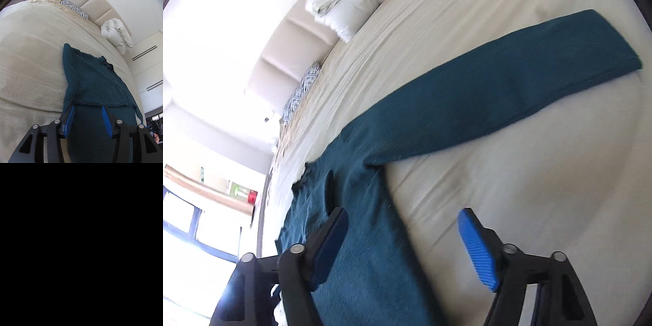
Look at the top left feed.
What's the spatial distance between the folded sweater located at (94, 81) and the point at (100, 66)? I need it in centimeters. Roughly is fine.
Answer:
~12 cm
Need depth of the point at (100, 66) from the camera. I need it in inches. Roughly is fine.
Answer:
~12 in
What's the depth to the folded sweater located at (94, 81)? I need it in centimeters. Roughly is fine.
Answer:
~21 cm
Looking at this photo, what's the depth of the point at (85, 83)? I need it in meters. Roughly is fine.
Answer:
~0.18 m
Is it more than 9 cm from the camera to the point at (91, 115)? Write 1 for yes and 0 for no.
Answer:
1
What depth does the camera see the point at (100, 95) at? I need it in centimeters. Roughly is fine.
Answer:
~20 cm
